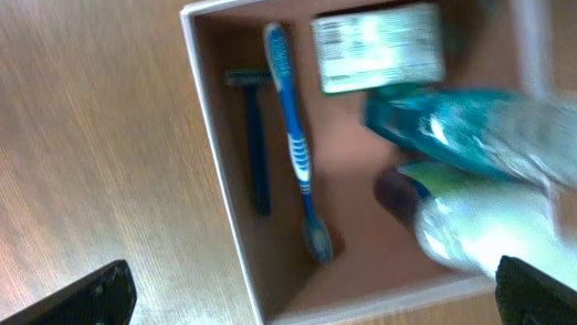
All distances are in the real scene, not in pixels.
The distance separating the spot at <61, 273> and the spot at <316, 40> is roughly twenty-eight centimetres.
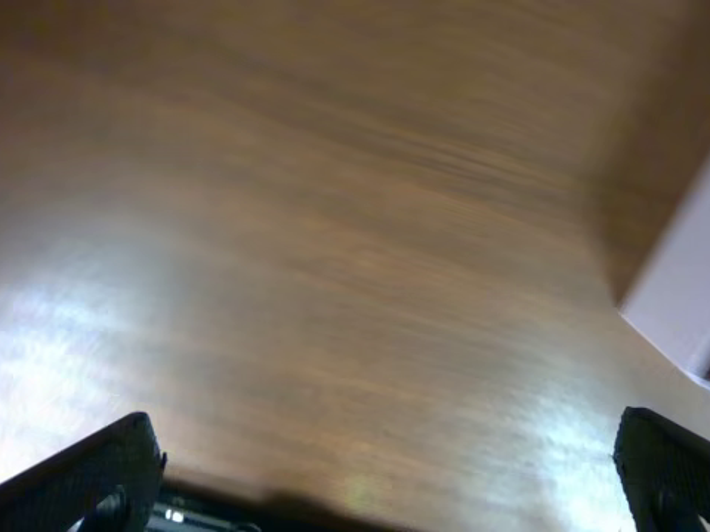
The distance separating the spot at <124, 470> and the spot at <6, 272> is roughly thirty-seven centimetres.
